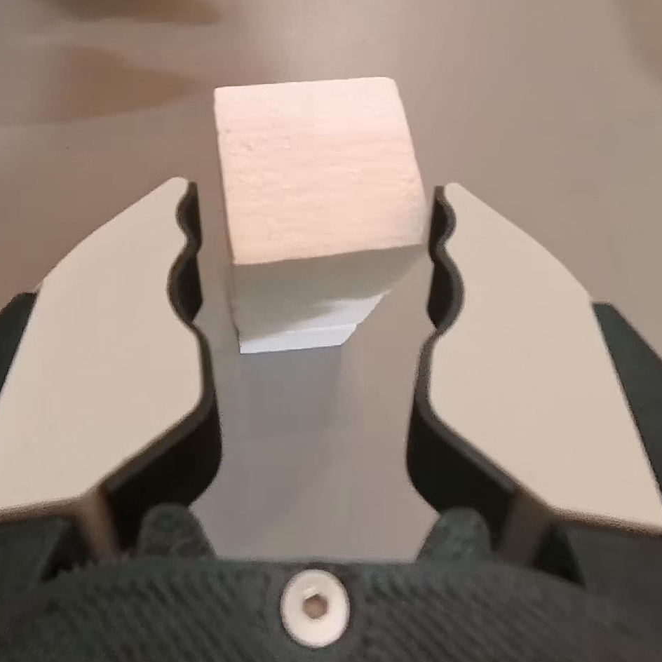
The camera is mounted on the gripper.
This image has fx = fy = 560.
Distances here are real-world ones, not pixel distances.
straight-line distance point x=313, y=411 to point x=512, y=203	153 millimeters
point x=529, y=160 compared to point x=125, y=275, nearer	Point x=125, y=275
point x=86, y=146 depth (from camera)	281 millimeters
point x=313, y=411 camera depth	273 millimeters
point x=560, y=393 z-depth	80 millimeters
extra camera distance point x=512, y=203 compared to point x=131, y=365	221 millimeters
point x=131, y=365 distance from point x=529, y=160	285 millimeters
